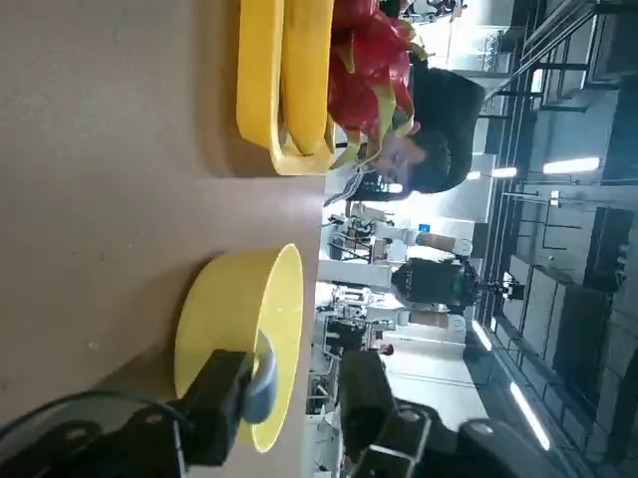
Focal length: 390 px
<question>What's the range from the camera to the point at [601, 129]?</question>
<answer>16.5 feet</answer>
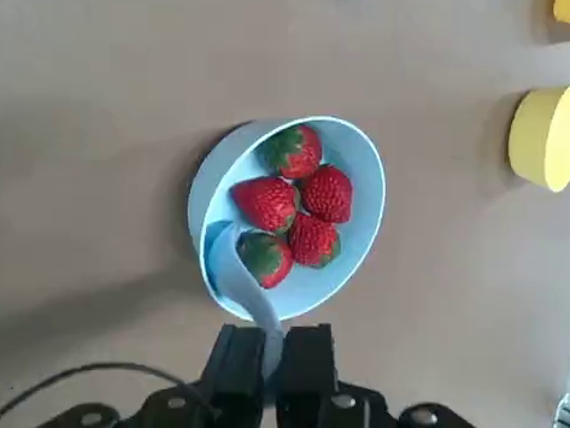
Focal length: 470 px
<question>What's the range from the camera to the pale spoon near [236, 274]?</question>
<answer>0.7 feet</answer>
